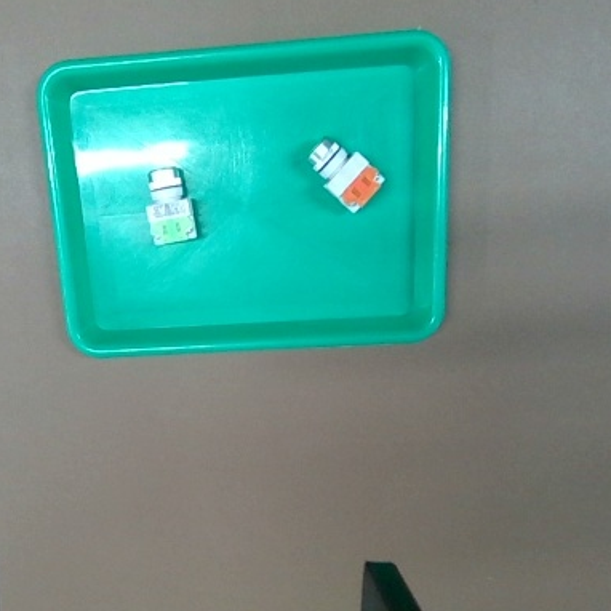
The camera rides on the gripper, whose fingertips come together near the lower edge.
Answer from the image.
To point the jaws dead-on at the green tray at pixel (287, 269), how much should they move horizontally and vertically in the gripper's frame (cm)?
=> Right: 7.1 cm / up: 11.2 cm.
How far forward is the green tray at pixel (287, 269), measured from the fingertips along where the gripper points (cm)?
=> 41.1 cm.
